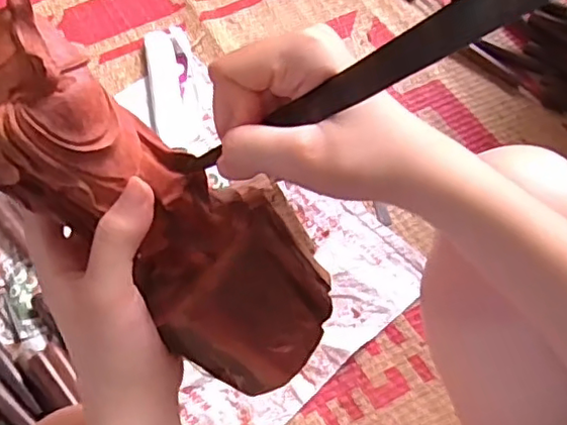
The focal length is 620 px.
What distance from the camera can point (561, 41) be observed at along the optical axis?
0.807m

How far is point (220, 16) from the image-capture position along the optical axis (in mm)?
899

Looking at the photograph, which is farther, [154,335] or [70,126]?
[154,335]

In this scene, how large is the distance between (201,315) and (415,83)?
0.636 meters

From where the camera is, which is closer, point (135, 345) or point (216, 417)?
point (135, 345)

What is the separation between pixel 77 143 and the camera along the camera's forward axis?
0.871ft

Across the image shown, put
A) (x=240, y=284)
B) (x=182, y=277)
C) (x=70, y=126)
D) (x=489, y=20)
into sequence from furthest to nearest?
(x=182, y=277)
(x=240, y=284)
(x=70, y=126)
(x=489, y=20)

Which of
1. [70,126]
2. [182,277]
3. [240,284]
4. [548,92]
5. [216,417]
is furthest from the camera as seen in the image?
[548,92]

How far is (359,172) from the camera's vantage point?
25.6 cm

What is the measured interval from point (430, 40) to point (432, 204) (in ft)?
0.245

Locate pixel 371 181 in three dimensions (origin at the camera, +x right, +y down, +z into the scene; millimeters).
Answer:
(37, -13, 258)

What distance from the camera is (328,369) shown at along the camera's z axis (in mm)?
682

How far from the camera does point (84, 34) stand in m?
0.906

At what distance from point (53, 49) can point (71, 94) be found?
22 mm

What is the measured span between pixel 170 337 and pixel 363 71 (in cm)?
15.7

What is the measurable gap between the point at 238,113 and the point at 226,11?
68.6 centimetres

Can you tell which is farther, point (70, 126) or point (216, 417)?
point (216, 417)

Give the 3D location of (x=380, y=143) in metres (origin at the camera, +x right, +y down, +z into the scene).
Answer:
(0.040, -0.029, 0.255)

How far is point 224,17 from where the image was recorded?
896 mm

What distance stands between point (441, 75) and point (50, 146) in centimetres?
66.9

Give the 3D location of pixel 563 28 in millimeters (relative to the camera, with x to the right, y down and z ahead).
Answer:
(381, -250, 815)

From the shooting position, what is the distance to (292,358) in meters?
0.310

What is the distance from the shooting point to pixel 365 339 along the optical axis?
69.3cm
